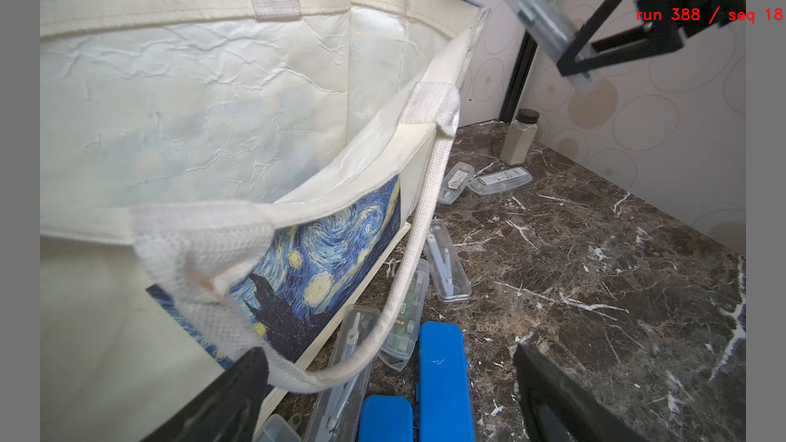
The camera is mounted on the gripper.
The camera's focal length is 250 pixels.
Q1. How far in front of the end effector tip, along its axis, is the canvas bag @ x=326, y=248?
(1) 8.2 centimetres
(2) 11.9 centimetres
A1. 2

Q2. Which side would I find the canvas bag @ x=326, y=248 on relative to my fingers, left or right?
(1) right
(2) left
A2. 2

